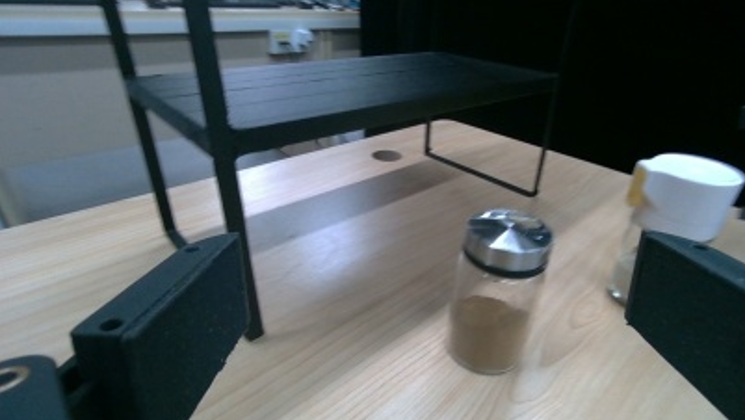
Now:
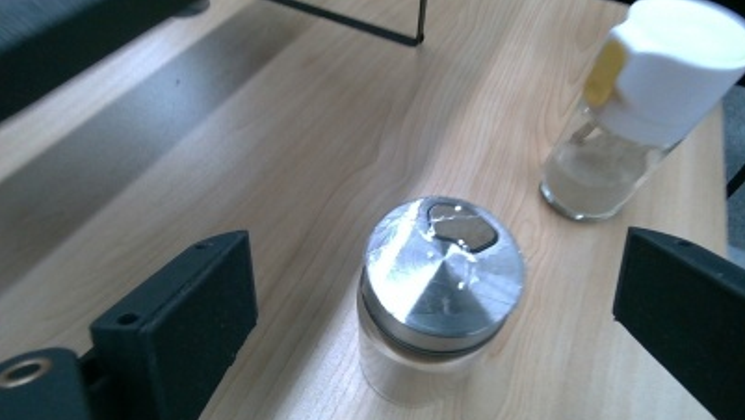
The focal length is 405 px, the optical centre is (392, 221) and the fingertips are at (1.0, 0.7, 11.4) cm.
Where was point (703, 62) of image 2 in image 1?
[703, 180]
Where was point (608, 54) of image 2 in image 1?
[638, 173]
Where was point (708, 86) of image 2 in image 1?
[710, 194]
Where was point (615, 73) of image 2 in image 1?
[641, 184]
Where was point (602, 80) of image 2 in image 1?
[635, 190]
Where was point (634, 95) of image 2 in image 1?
[658, 200]
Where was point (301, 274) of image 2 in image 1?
[420, 287]
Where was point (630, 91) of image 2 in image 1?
[655, 197]
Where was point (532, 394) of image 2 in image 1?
[569, 397]
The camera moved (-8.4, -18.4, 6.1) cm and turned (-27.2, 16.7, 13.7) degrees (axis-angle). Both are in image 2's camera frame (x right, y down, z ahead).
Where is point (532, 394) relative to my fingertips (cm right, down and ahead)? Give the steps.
In image 1: (569, 397)
Lens distortion: small
With the camera's turn undone = (569, 397) rotated by (27.2, -16.7, -13.7) degrees = (443, 163)
Parallax in y = 163 - 394 = -231 px
Pixels from centre = 163 - 221 = -58 px
Depth = (focal length * move down - pixels from centre * move ahead) / parallax = (405 * (-18.4) - (-58) * 6.1) / (-231) = (-7452 - (-353.8)) / (-231) = -7098.2 / (-231) = 30.7 cm
Right of the camera = (x - centre x) * depth / focal length = (532 - 392) * 30.7 / 405 = 10.6 cm
Down from the camera = (y - centre y) * depth / focal length = (394 - 221) * 30.7 / 405 = 13.1 cm
Offset = (right, down, depth) - fingertips = (10.6, 13.1, 30.7) - (1.0, 0.7, 11.4) = (9.6, 12.4, 19.3) cm
If I closed now, would that point be between the fingertips? no
